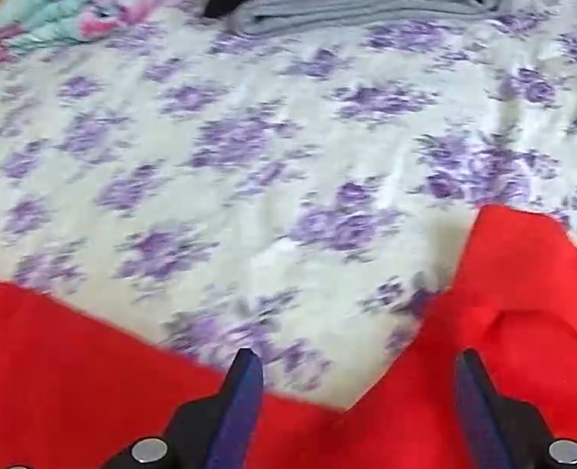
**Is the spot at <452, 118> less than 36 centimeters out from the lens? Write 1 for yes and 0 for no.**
1

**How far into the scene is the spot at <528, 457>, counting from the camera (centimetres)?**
6.9 centimeters.

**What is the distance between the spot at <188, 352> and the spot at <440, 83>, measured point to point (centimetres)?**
22.4 centimeters.

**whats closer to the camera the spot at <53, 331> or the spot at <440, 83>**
The spot at <53, 331>.

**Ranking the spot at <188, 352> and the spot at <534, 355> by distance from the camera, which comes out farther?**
The spot at <188, 352>.

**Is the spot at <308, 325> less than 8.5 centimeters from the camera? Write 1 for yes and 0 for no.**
0

